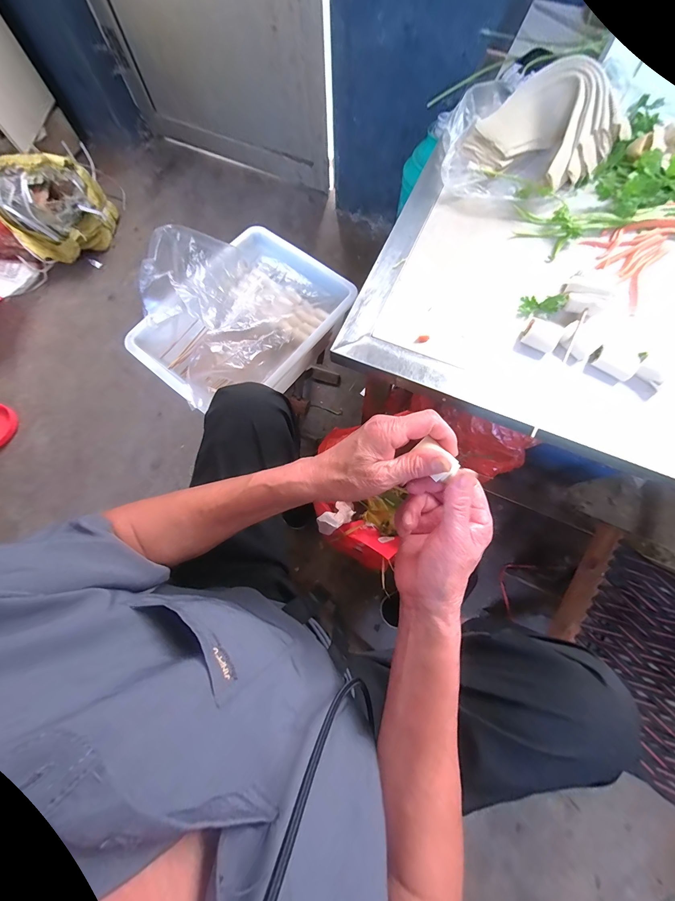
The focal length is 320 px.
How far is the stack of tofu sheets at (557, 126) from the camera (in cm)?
42.2
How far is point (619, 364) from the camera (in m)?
0.344
